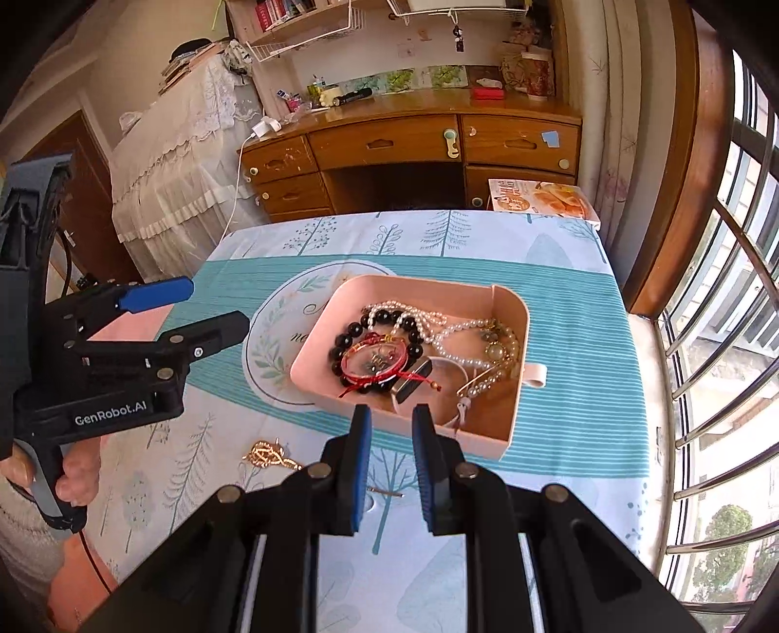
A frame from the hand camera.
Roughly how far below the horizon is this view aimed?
49 deg
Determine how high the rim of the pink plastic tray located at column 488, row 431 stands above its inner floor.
4.5 centimeters
